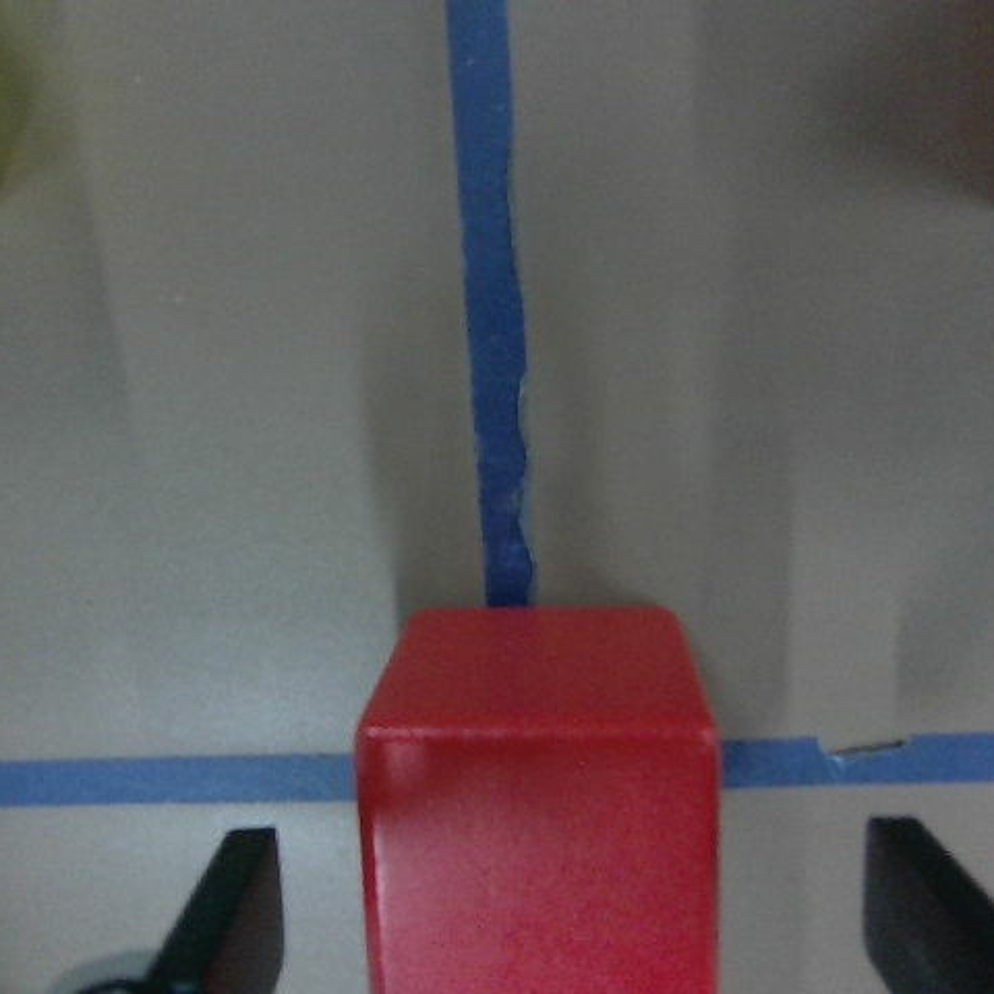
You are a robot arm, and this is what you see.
**Question:** what's the side-to-side gap from the fingers to the red block
**Answer:** Just about 0.6 cm to the left.

**Question:** How much should the hand move up or down, in its own frame, to line up with the red block?
**Answer:** Looks like 2.0 cm up.

